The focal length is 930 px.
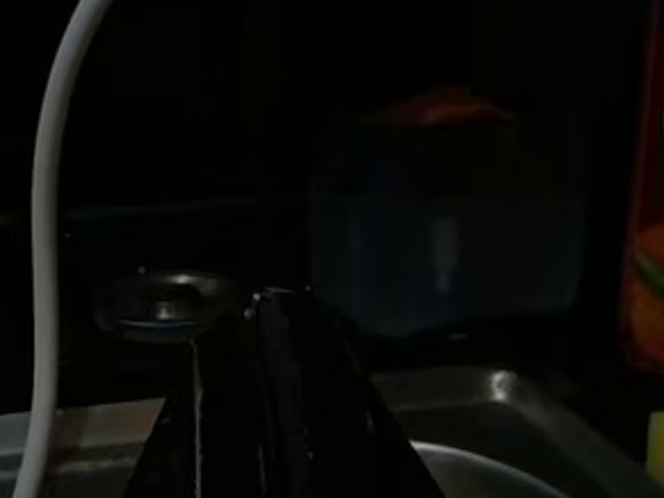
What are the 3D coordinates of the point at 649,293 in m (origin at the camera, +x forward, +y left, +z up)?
(0.419, -0.134, -0.018)

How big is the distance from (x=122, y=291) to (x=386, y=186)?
14.6 cm

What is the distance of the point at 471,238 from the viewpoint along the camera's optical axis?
0.465 metres

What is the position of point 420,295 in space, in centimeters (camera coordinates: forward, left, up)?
(46.7, -4.3, -2.2)

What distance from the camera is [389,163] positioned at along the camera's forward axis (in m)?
0.440

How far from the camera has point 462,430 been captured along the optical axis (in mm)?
435

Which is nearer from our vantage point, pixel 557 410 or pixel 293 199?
pixel 557 410

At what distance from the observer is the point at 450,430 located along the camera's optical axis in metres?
0.435

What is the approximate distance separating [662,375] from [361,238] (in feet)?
0.479

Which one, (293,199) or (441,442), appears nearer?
(441,442)

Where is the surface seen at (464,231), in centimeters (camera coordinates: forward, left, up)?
(46.2, -6.3, 1.0)

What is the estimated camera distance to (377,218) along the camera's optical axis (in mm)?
451

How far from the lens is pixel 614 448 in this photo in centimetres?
39.6

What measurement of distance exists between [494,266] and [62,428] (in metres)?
0.226

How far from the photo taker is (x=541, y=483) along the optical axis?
399 mm

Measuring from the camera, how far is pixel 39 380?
38.7cm

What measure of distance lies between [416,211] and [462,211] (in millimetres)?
23

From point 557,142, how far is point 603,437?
0.470 ft

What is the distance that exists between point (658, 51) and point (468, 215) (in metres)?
0.114

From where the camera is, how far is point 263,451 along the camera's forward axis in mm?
78
